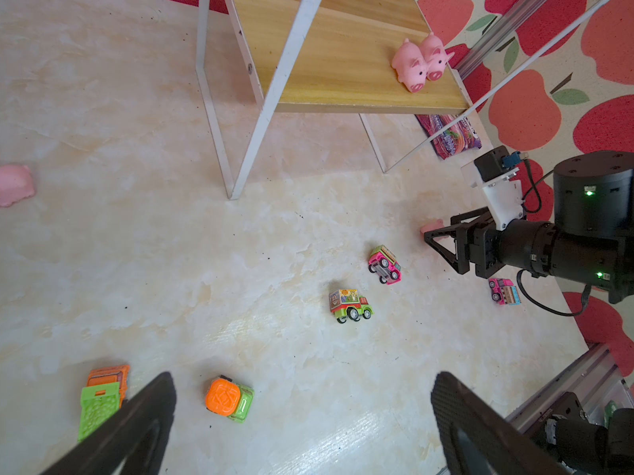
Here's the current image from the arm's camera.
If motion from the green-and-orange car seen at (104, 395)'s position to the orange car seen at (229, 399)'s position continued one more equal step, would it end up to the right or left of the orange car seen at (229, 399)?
Right

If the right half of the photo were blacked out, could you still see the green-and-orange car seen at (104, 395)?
Yes

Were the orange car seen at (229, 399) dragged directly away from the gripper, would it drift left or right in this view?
Left

